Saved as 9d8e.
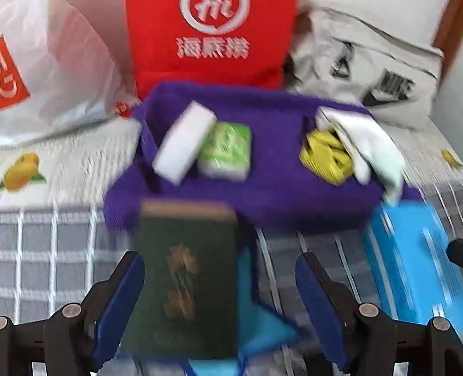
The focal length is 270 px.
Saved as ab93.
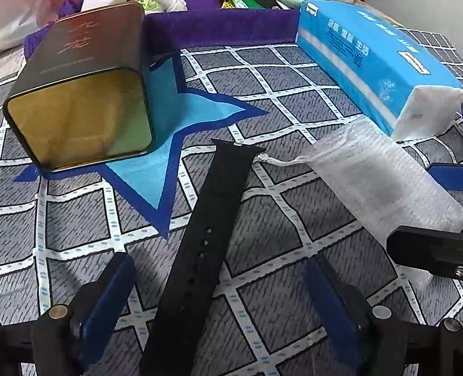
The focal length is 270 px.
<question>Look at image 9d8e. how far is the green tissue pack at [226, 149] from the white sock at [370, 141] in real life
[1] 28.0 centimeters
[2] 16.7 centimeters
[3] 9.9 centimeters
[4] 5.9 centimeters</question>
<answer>2</answer>
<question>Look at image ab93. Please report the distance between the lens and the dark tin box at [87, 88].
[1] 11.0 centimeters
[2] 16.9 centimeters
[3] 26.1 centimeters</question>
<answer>1</answer>
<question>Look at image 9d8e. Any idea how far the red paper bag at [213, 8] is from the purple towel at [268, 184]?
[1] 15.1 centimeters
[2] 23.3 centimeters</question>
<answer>2</answer>
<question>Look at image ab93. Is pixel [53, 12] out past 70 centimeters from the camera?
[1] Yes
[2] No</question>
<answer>2</answer>
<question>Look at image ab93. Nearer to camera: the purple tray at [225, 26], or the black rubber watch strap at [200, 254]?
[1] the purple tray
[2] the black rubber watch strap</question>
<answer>2</answer>
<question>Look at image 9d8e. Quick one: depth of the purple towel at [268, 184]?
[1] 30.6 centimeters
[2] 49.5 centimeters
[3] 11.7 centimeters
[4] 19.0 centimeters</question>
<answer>1</answer>
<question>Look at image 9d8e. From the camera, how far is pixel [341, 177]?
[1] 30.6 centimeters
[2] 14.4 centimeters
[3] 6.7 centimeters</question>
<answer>1</answer>
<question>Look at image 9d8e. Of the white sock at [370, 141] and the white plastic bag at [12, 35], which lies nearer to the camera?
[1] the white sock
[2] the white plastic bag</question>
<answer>2</answer>
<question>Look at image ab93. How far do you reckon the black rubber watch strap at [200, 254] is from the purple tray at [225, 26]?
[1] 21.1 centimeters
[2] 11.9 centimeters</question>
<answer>1</answer>
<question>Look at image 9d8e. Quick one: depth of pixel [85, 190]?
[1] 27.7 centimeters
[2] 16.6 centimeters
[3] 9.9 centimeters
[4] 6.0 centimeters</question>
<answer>1</answer>
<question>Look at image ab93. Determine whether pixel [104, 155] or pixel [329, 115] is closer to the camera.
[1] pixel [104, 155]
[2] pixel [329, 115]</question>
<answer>1</answer>
